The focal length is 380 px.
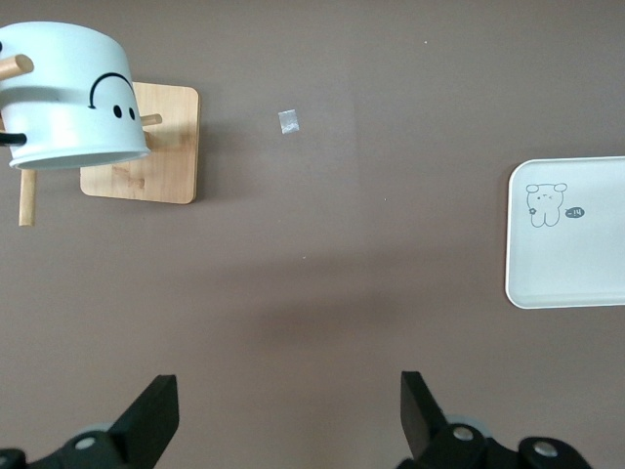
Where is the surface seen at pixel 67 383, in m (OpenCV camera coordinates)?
(-0.389, 0.227, 0.587)

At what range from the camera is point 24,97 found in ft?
0.814

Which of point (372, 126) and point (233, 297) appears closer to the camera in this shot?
point (372, 126)

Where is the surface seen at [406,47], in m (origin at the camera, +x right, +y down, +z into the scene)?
(0.125, -0.263, 0.517)

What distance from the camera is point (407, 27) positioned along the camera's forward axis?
0.513 metres

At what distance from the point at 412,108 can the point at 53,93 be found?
0.427 m

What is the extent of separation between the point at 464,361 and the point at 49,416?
25.94 inches

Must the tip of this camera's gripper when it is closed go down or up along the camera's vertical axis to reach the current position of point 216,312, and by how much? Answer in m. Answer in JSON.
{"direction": "down", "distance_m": 0.049}

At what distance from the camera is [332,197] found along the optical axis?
547 mm

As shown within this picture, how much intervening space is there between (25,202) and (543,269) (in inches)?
24.90

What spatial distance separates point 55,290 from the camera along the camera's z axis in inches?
22.31

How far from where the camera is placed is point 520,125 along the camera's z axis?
53.2 cm

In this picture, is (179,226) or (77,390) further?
(77,390)

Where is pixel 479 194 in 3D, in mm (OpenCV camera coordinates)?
(236, -63, 546)

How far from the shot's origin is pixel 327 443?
1.971 feet

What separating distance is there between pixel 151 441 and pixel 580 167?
0.622 meters

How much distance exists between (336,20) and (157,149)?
1.004 feet

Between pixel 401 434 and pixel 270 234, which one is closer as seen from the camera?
pixel 270 234

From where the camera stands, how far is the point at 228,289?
566 millimetres

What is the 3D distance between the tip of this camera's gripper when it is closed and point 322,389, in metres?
0.458

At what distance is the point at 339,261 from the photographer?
560 mm

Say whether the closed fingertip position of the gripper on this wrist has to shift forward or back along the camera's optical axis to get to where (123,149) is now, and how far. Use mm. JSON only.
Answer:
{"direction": "forward", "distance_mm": 114}

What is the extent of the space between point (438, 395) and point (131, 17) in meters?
0.710

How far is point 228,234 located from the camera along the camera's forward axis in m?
0.555

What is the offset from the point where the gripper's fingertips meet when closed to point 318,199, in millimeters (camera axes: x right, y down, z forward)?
(15, -118, 383)
